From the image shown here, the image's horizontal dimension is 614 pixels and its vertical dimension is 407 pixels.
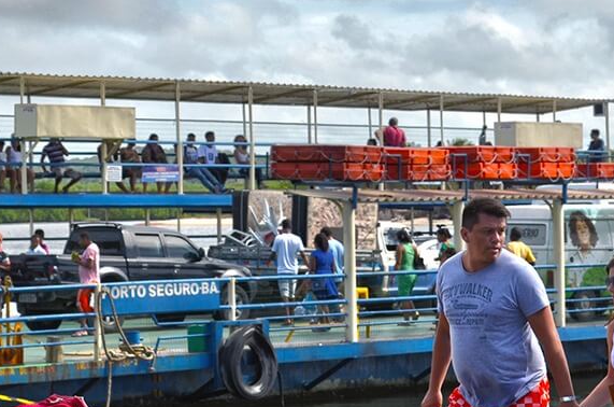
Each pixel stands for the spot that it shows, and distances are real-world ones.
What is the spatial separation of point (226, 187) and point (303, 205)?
6000 mm

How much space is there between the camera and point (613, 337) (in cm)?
660

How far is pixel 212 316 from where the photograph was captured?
23575mm

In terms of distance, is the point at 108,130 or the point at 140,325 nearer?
the point at 140,325

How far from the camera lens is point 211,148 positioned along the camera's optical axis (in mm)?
34204

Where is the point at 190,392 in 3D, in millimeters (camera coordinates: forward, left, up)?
(21728, 1567, -2546)

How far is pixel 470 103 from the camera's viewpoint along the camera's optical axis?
39.0 m

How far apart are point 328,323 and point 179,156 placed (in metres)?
9.20

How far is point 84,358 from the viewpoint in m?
20.6

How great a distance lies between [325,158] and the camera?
22277 millimetres

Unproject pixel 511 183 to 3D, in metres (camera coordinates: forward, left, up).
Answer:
(25.75, -3.24, 0.31)

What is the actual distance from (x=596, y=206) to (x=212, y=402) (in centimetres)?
1101

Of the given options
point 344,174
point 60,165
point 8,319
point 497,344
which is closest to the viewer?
point 497,344

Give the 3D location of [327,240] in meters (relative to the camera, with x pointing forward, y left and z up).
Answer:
(25.16, -0.32, -0.58)

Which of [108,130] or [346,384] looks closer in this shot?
[346,384]

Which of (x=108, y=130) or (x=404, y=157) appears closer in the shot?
(x=404, y=157)

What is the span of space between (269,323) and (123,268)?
3.57 meters

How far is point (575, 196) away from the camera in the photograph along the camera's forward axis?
25465 millimetres

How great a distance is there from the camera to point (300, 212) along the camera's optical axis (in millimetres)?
29280

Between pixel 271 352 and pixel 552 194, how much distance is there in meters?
5.77

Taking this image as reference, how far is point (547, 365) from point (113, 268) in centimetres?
1949

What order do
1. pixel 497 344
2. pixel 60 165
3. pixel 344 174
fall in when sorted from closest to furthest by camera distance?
1. pixel 497 344
2. pixel 344 174
3. pixel 60 165

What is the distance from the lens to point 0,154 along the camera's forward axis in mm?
30886
